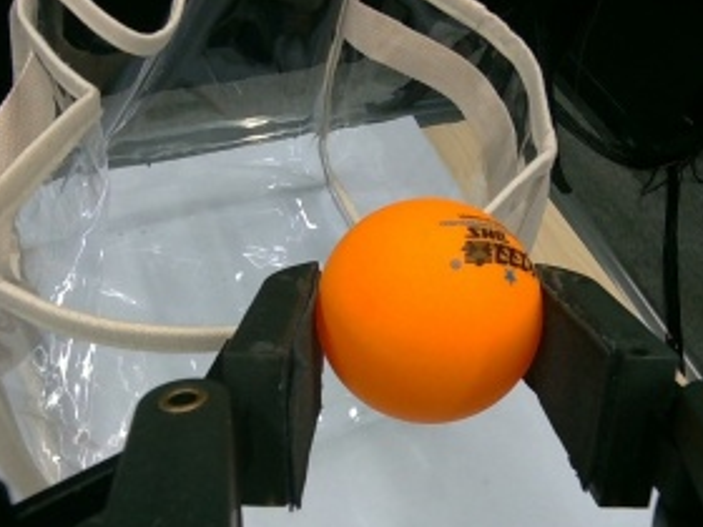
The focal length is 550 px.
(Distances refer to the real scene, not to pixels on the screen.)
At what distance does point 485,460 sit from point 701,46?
54.06 inches

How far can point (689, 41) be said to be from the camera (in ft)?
4.234

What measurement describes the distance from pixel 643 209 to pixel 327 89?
4.323 ft

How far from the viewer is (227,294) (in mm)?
394

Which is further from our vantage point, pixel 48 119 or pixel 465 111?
pixel 465 111

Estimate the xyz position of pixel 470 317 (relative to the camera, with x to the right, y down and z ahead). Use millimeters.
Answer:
(16, 7, 72)

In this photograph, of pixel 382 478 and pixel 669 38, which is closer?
pixel 382 478

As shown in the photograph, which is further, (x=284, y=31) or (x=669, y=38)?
(x=669, y=38)

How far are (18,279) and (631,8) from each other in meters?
1.511

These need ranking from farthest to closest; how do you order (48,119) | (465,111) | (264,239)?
(264,239) → (465,111) → (48,119)

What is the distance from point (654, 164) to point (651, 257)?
0.320 metres

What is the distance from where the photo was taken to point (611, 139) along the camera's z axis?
60.62 inches

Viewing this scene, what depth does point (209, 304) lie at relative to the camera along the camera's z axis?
0.388m

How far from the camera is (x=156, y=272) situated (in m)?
0.397

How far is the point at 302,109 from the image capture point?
1.427ft

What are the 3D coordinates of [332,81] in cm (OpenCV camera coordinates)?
(-1.2, -11.9, 36.1)

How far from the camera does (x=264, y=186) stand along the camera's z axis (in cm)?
45.2

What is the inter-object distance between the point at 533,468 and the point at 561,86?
59.62 inches

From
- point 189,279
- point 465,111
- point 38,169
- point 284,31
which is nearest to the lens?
point 38,169

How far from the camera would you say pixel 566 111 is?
1.575 meters

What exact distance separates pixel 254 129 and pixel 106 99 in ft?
0.668

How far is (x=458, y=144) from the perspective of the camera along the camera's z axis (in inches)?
20.96

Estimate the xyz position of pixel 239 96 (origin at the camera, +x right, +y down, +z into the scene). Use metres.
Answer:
(-0.083, -0.125, 0.417)
